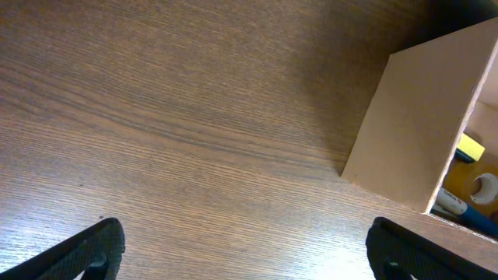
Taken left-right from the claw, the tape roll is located 24.2 cm right.
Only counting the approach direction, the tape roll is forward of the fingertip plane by 15.5 cm.
